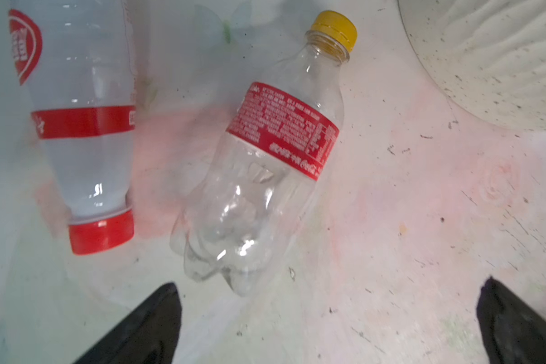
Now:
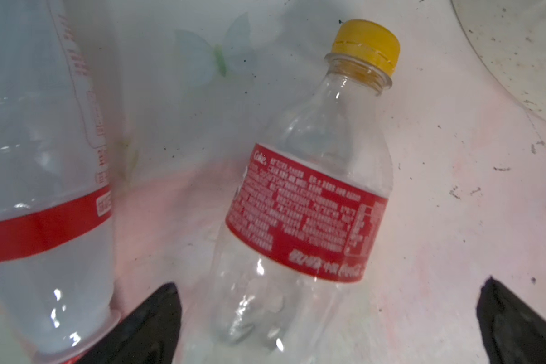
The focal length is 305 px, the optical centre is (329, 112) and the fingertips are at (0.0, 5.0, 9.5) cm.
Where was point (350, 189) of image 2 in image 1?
[313, 111]
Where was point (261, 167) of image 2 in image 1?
[255, 94]
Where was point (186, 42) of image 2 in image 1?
[202, 14]
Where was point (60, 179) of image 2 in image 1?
[105, 90]
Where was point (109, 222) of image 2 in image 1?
[133, 134]
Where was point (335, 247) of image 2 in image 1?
[300, 146]
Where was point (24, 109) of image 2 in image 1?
[91, 35]
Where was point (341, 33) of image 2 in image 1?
[318, 18]
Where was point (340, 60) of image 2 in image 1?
[316, 36]
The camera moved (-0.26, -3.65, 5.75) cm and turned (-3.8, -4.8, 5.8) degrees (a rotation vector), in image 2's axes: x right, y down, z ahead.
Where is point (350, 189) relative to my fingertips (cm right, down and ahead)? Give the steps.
Match in image 1: (313, 111)
Lens distortion: small
Without the rotation = (313, 111) rotated by (3.8, 4.8, -5.8) degrees = (337, 91)
Disparity in y = 91 - 189 = -98 px
Pixels from centre = 91 - 112 = -21 px
Depth = (focal length * move down - pixels from centre * move ahead) / disparity = (305 * (-3.65) - (-21) * 5.75) / (-98) = (-1113.25 - (-120.75)) / (-98) = -992.5 / (-98) = 10.1 cm
Right of the camera = (x - centre x) * depth / focal length = (350 - 329) * 10.1 / 305 = 0.7 cm
Down from the camera = (y - centre y) * depth / focal length = (189 - 112) * 10.1 / 305 = 2.5 cm
From the fingertips = (right, down, depth) - fingertips = (0.7, 2.5, 10.1) - (0.0, 5.0, 9.5) = (0.7, -2.5, 0.6) cm
Between the fingers? no
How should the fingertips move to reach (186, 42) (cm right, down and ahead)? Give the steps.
Match in image 1: (202, 14)
Lens distortion: small, but non-square pixels can throw off triangulation
Depth by eye ~ 16.5 cm
Right of the camera ~ -7.8 cm
Down from the camera ~ -3.5 cm
From the fingertips = (right, down, depth) - fingertips = (-7.8, -3.5, 16.5) - (0.0, 5.0, 9.5) = (-7.8, -8.5, 7.0) cm
Between the fingers? no
